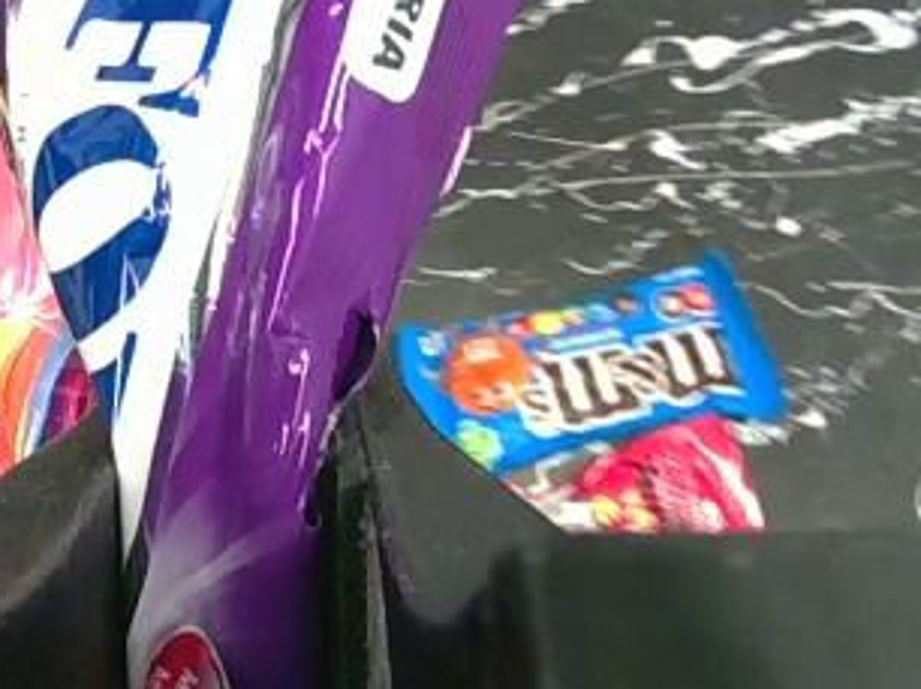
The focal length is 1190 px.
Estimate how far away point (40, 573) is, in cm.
7.1
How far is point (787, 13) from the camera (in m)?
0.497
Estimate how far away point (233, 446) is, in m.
0.098
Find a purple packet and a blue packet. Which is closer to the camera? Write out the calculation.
Purple packet: at (248, 4), depth ~ 10.1 cm
Blue packet: at (642, 356), depth ~ 43.3 cm
Depths: 10.1 < 43.3
Closer to the camera: purple packet
